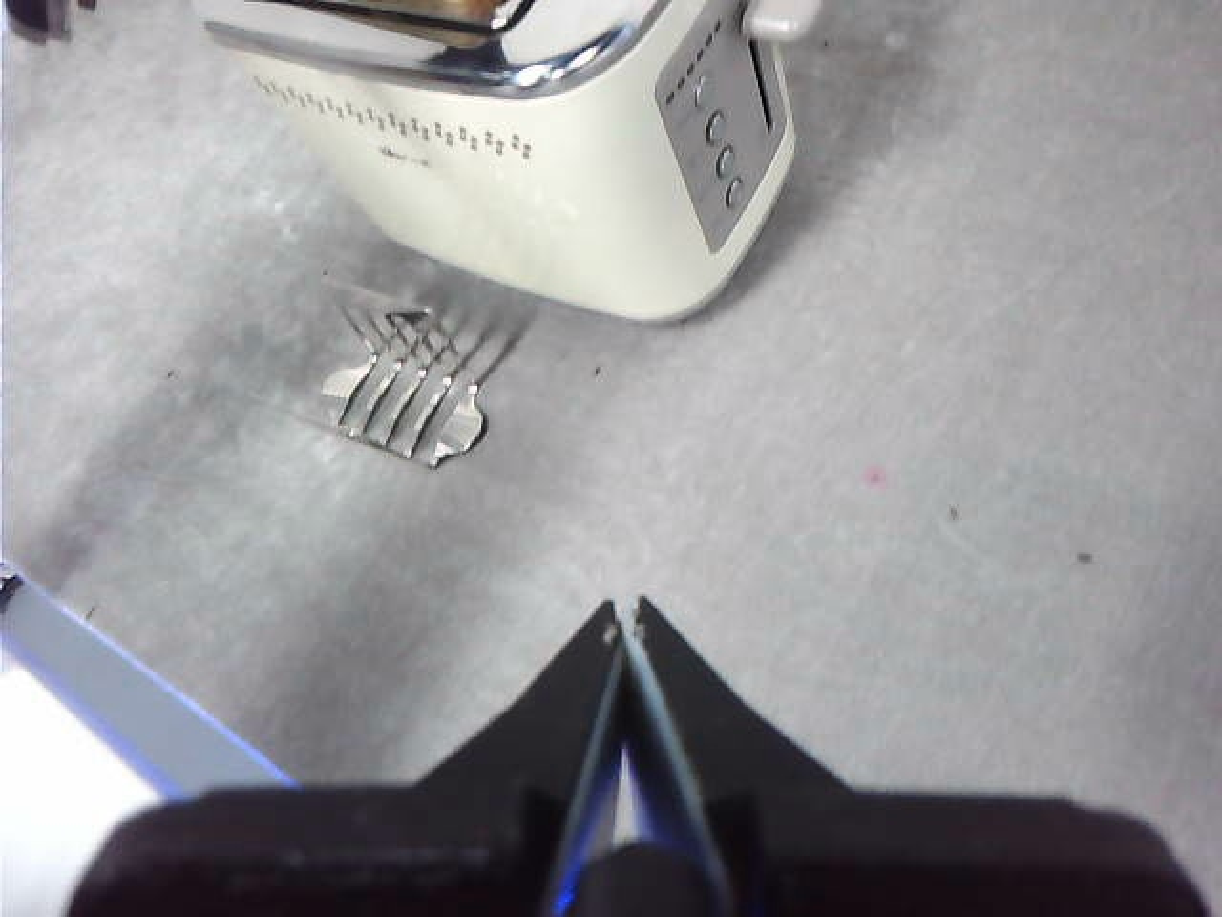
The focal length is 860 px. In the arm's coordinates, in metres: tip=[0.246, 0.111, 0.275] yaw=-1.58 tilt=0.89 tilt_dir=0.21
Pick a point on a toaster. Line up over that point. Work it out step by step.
Toaster: pixel (587, 153)
Spot straight below the gripper: (792, 832)
Gap right in the picture ≈ -0.046 m
Gap up in the picture ≈ 0.231 m
Picture right, in the arm's axes = (cos(yaw), sin(yaw)) = (cos(-1.58), sin(-1.58)) = (-0.009, -1.000)
Picture up, in the arm's axes = (-sin(yaw), cos(yaw)) = (1.000, -0.009)
Move = gap right · picture right + gap up · picture up = -0.046 · (-0.009, -1.000) + 0.231 · (1.000, -0.009) = (0.231, 0.044) m
Target = tip + move = (0.246, 0.111) + (0.231, 0.044) = (0.477, 0.155) m
Distance to move = √(0.231² + 0.044²) = 0.235 m
Lined up to begin with (within 0.02 m)? 0.235 ≥ 0.02, so no
